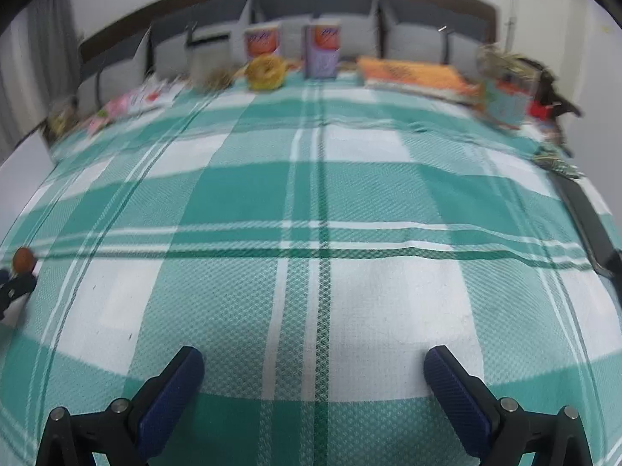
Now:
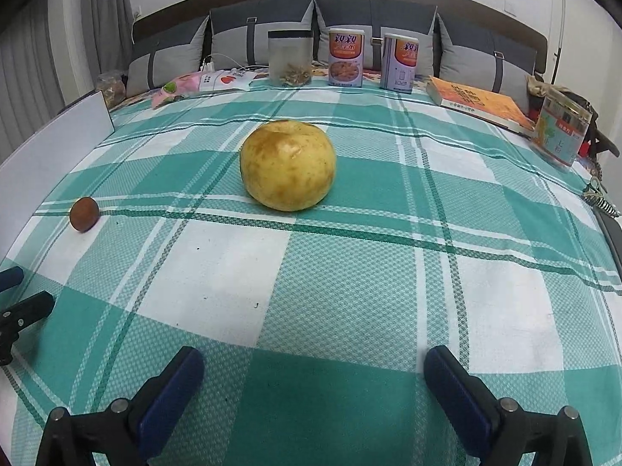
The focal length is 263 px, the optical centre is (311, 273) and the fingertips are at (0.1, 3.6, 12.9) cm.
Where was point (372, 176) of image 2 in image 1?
[254, 182]
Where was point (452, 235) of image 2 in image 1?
[332, 235]
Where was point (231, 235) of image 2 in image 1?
[119, 269]
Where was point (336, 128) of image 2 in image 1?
[236, 134]
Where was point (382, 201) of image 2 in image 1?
[256, 210]
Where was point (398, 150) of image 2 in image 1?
[292, 146]
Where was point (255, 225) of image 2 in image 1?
[138, 256]
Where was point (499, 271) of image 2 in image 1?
[391, 271]
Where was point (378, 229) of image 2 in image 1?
[243, 243]
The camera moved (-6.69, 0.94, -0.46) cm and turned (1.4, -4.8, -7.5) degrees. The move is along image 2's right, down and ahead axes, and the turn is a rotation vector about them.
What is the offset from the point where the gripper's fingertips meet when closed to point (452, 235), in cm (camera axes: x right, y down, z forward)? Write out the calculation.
In image 1: (332, 235)
Lens distortion: too large to triangulate
Depth ≈ 15.7 cm
Right of the camera ≈ 9.4 cm
Down from the camera ≈ -2.5 cm
From the fingertips = (right, down, depth) - fingertips = (9.4, -2.5, 15.7) - (0.1, 3.6, 12.9) = (9.3, -6.1, 2.8) cm
Between the fingers? no
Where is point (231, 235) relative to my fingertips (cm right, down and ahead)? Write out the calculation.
In image 1: (119, 269)
Lens distortion: too large to triangulate
Depth ≈ 15.8 cm
Right of the camera ≈ -5.0 cm
Down from the camera ≈ -2.4 cm
From the fingertips = (right, down, depth) - fingertips = (-5.0, -2.4, 15.8) - (0.1, 3.6, 12.9) = (-5.1, -6.0, 2.9) cm
Between the fingers? no
